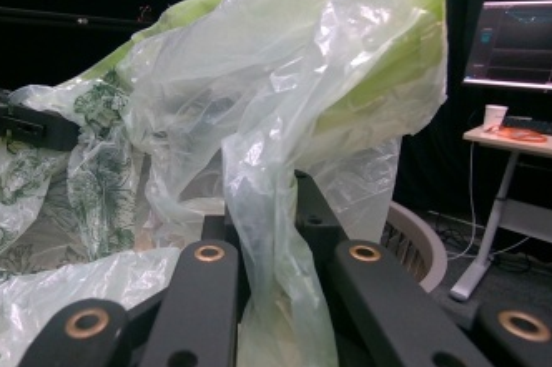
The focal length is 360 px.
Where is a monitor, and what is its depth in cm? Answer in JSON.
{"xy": [529, 44], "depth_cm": 148.9}
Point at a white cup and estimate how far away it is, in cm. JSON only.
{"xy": [494, 112], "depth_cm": 145.1}
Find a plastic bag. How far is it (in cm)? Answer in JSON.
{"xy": [280, 77], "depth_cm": 9.3}
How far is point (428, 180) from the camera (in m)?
2.08
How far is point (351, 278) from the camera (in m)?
0.07
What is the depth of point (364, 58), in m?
0.08
